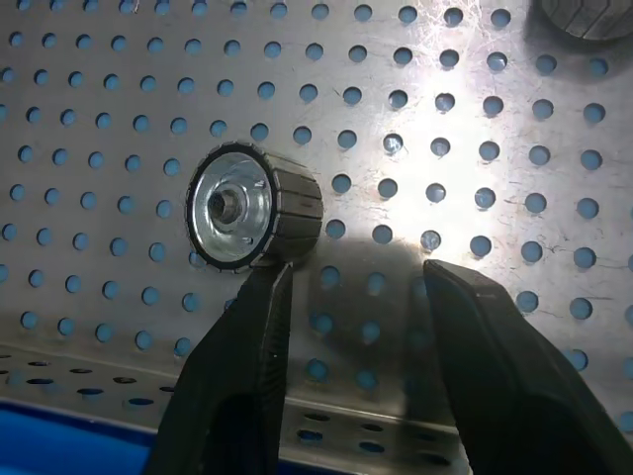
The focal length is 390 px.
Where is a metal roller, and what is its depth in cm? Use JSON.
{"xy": [253, 200], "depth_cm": 10.3}
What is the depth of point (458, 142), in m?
0.126
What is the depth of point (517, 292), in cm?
11.7
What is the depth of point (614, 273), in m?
0.114
